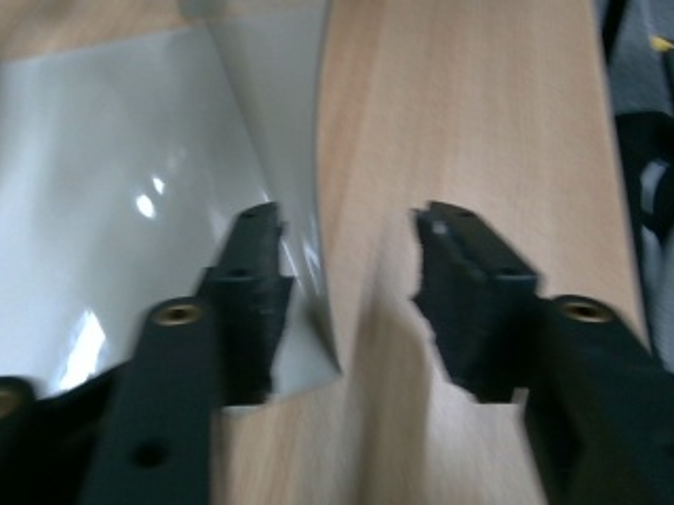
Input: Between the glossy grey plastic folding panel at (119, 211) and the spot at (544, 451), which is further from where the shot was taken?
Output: glossy grey plastic folding panel at (119, 211)
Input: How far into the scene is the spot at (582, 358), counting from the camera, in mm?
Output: 61
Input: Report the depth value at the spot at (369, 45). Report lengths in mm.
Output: 168
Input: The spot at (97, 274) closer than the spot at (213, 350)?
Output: no
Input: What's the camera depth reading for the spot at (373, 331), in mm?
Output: 117
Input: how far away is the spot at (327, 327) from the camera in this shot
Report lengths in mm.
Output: 116
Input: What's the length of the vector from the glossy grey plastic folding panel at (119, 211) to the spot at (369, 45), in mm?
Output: 106
